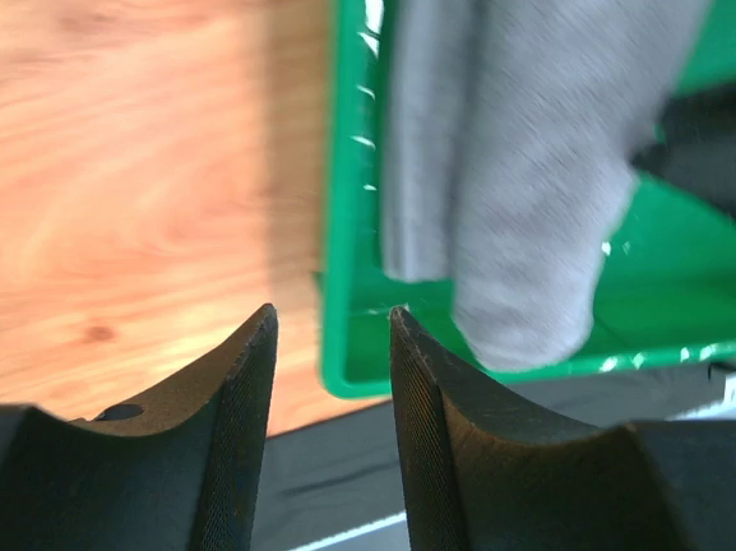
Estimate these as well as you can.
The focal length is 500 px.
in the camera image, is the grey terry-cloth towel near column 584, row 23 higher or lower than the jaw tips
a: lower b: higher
b

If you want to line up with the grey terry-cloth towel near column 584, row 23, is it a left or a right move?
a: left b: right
b

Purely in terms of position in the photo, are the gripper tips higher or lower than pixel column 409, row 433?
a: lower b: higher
b

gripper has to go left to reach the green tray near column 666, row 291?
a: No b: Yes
a

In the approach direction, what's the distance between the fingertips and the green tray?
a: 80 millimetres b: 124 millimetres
b

